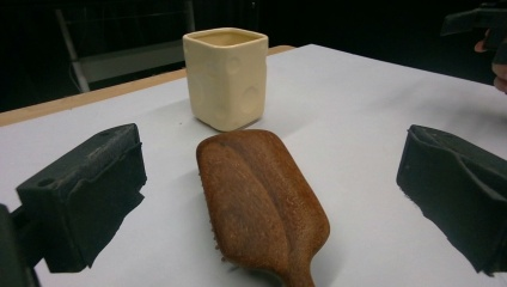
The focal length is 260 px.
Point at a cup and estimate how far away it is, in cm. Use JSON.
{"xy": [226, 50], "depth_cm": 26.5}
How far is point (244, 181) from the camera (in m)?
0.194
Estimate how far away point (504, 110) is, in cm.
40.0
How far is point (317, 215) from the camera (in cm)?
17.9
